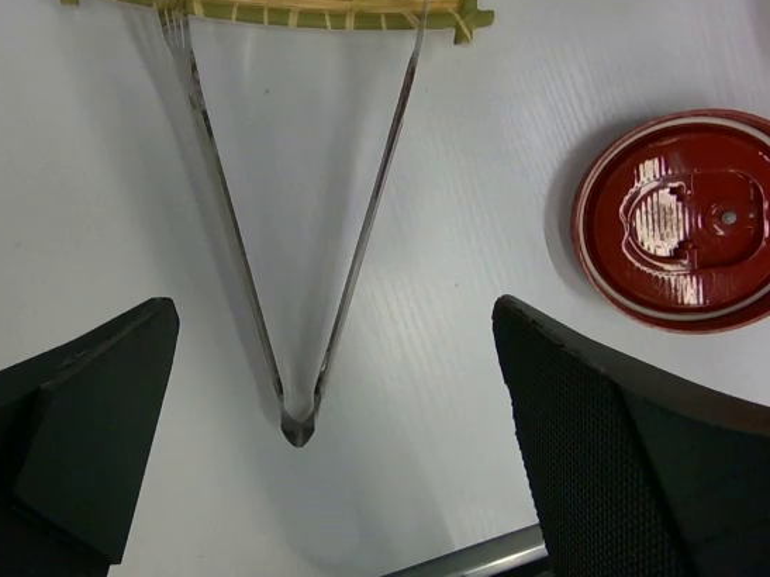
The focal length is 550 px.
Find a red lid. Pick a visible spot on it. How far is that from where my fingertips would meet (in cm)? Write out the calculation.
Where the fingertips would meet: pixel (330, 311), depth ~ 14.9 cm
Red lid: pixel (672, 218), depth ~ 29.1 cm
Ahead = object depth - fingertip depth = 29.1 - 14.9 = 14.2 cm
Right of the fingertips ~ 18.4 cm
Down from the fingertips ~ -3.0 cm
Total distance = sqrt(ahead**2 + right**2 + down**2) = sqrt(14.2**2 + 18.4**2 + (-3.0)**2) = 23.4 cm
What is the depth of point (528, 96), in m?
0.301
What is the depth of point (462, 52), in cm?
29.7
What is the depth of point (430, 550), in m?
0.341
